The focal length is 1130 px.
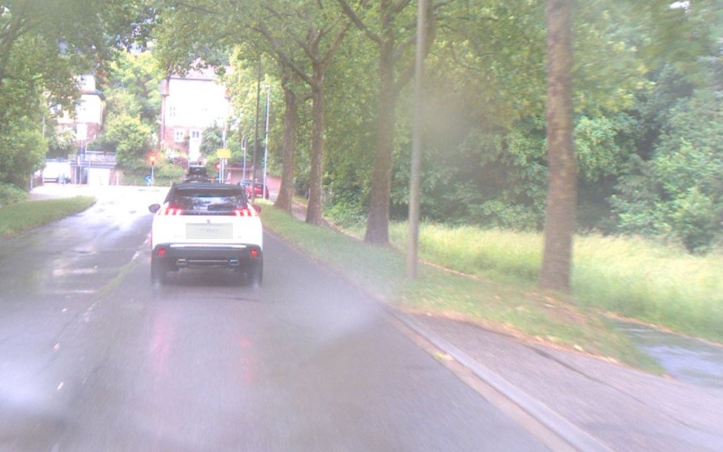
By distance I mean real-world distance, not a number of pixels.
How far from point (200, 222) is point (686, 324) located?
40.1 ft

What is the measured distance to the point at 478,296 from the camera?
1537 cm

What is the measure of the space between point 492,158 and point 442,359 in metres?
55.0

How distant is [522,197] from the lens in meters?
69.6

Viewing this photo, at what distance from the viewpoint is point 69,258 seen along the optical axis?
1621cm

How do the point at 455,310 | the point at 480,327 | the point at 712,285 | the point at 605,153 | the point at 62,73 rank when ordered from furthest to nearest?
the point at 605,153 > the point at 62,73 > the point at 712,285 > the point at 455,310 > the point at 480,327

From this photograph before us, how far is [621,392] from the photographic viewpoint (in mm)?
9702

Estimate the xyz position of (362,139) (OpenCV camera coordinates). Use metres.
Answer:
(0.06, -4.36, 59.69)

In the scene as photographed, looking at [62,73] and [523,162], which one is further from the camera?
[523,162]

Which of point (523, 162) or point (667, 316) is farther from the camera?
point (523, 162)

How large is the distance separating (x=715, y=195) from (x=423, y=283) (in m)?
34.1

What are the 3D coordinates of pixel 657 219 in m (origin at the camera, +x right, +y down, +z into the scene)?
(12.95, -0.27, 51.30)

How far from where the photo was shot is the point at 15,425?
7048mm

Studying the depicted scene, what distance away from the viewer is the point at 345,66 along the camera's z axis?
152 feet

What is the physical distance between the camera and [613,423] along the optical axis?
26.2ft

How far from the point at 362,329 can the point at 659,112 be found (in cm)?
5179

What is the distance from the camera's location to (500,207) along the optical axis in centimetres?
6397

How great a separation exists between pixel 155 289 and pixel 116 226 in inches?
44.5

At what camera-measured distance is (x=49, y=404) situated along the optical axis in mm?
7800

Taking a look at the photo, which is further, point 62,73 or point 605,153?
point 605,153

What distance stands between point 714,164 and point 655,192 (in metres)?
8.52

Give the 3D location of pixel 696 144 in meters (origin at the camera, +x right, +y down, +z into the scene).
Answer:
(15.46, -3.61, 54.16)

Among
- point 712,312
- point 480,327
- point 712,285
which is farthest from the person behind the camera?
point 712,285
